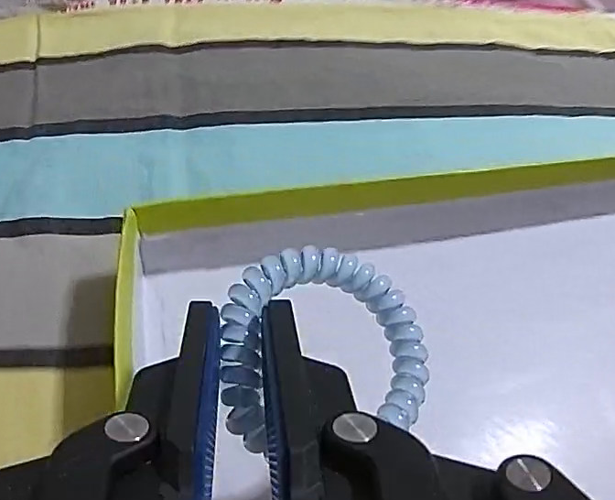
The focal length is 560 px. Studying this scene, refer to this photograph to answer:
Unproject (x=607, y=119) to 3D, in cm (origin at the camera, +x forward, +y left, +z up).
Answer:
(27.1, -16.6, 6.5)

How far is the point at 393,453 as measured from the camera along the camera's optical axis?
75 millimetres

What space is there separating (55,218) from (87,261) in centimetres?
2.4

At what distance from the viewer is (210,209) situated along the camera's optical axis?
17.0cm

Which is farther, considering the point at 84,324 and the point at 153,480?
the point at 84,324

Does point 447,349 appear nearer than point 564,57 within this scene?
Yes

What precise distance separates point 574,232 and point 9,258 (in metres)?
0.220

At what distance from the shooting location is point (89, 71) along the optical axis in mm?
239

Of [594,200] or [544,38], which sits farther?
[544,38]

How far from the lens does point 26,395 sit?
154 mm

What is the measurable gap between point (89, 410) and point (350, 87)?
0.180 metres

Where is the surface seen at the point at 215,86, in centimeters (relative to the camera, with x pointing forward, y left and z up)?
(24.3, 4.1, 7.3)

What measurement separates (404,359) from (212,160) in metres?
0.124

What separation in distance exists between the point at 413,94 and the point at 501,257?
0.312ft

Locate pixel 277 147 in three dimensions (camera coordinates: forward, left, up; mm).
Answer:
(227, 12, 42)

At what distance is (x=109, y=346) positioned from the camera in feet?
0.551

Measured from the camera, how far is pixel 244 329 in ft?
0.412

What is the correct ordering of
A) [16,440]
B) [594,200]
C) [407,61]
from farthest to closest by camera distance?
1. [407,61]
2. [594,200]
3. [16,440]

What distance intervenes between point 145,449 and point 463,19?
304 millimetres

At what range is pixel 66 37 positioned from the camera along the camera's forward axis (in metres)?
0.252

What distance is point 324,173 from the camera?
0.729 ft

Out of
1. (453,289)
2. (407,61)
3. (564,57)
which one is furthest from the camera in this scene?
(564,57)

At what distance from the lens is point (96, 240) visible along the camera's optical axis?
0.190m
